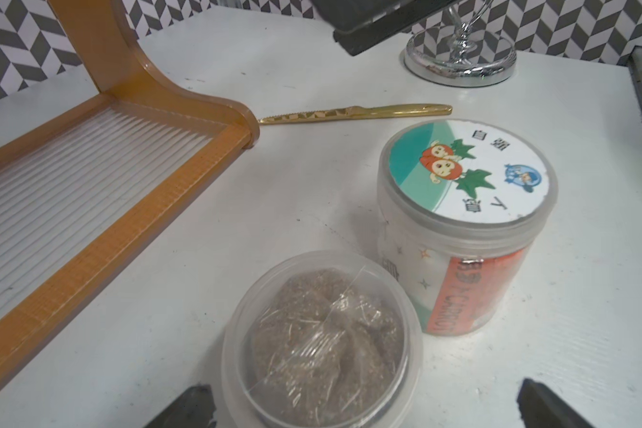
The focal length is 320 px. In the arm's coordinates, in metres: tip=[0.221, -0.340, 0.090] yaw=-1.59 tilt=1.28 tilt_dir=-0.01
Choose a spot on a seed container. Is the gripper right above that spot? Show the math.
Seed container: pixel (321, 351)
Going straight down, the gripper lands at: (346, 411)
Offset right in the image ≈ -0.009 m
Offset up in the image ≈ 0.019 m
Image right, in the arm's axes = (cos(yaw), sin(yaw)) = (cos(-1.59), sin(-1.59)) = (-0.019, -1.000)
Image up, in the arm's axes = (-sin(yaw), cos(yaw)) = (1.000, -0.019)
Move = offset right * image right + offset up * image up = -0.009 * (-0.019, -1.000) + 0.019 * (1.000, -0.019) = (0.019, 0.009) m
Target = tip + move = (0.221, -0.340) + (0.019, 0.009) = (0.240, -0.331) m
Distance to move = sqrt(0.019^2 + 0.009^2) = 0.021 m
Lined up (within 0.02 m)? 0.021 >= 0.02, so no
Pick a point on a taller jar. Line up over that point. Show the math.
Taller jar: pixel (465, 219)
Going straight down, the gripper lands at: (346, 411)
Offset right in the image ≈ 0.052 m
Offset up in the image ≈ 0.062 m
Image right, in the arm's axes = (cos(yaw), sin(yaw)) = (cos(-1.59), sin(-1.59)) = (-0.019, -1.000)
Image up, in the arm's axes = (-sin(yaw), cos(yaw)) = (1.000, -0.019)
Move = offset right * image right + offset up * image up = 0.052 * (-0.019, -1.000) + 0.062 * (1.000, -0.019) = (0.061, -0.053) m
Target = tip + move = (0.221, -0.340) + (0.061, -0.053) = (0.282, -0.393) m
Distance to move = sqrt(0.061^2 + (-0.053)^2) = 0.081 m
Lined up before the move (within 0.02 m)? 0.081 >= 0.02, so no
